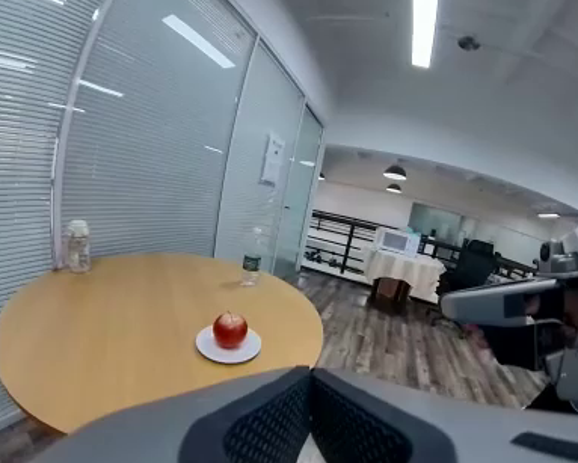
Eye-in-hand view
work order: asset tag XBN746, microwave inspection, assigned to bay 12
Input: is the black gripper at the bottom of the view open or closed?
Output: looks closed
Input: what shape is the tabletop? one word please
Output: round
Input: distance camera the small white plate @ <230, 349>
Output: I'd say 33.3 centimeters.
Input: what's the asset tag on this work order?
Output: the asset tag is XBN746.
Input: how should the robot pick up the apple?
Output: grip it gently around the sides
Input: I need the actual distance from the small white plate @ <230, 349> to pixel <495, 94>, not the on-screen one.
Output: Approximately 316.3 centimeters.
